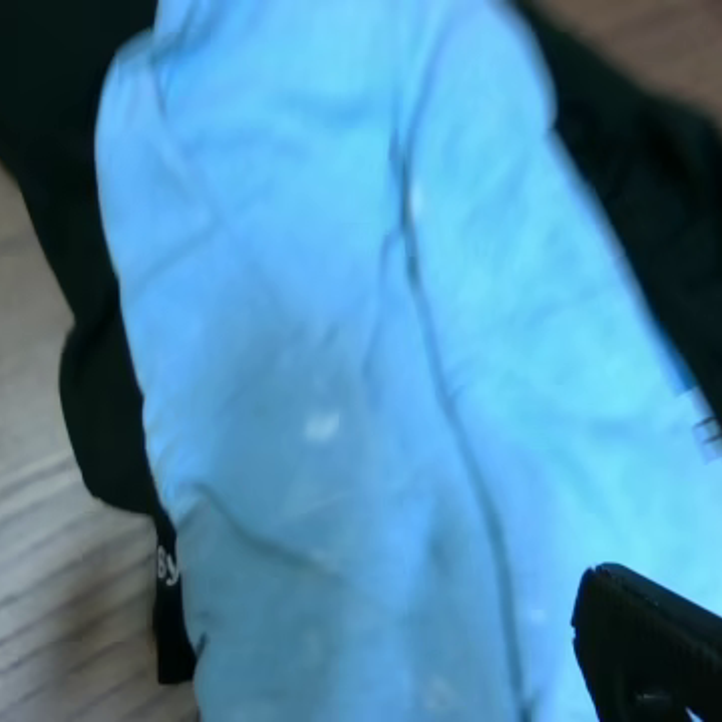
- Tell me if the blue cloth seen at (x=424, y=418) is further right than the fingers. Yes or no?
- yes
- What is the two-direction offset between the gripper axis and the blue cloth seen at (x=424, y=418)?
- Go 0.051 meters right and 0.037 meters down.
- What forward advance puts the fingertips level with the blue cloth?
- Looks like 0.117 meters.
